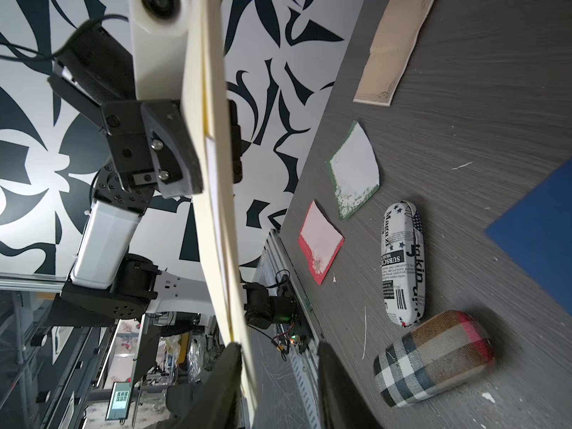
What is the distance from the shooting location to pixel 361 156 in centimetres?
48.8

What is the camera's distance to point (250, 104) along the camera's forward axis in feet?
2.224

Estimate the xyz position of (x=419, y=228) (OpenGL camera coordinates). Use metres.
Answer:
(0.183, -0.019, -0.330)

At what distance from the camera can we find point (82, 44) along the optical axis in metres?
0.196

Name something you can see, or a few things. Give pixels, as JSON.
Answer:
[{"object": "envelope", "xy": [238, 334]}]

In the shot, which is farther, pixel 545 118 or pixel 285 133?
pixel 285 133

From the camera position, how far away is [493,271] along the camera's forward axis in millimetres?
261

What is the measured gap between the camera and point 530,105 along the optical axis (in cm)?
25.7

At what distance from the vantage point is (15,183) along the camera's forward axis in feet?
1.926

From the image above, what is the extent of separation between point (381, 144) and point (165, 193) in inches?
15.34

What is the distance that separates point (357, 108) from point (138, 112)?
473 millimetres

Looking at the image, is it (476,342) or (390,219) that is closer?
(476,342)

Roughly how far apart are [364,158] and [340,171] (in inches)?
2.89

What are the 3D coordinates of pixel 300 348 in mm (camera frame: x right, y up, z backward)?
(33, -288, -553)

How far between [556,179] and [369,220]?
239 mm

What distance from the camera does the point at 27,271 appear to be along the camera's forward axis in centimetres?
68.3

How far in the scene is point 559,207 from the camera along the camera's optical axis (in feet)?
0.731

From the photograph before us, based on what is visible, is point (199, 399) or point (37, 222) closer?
point (199, 399)
